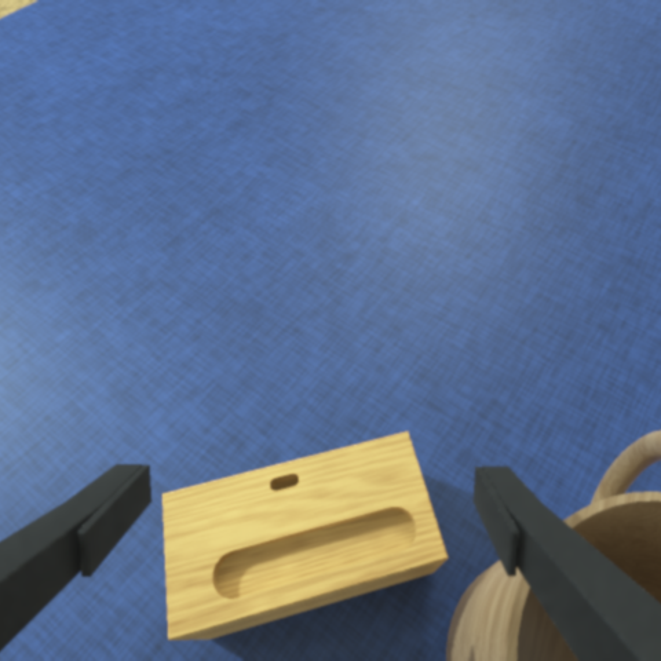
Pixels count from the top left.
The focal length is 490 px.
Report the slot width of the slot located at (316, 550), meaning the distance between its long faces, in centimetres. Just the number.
1.6
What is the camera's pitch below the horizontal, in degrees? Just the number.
58
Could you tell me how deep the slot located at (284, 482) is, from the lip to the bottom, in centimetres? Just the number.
0.8
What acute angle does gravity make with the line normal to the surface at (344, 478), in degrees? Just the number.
0
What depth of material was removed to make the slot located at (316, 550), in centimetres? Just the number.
0.6
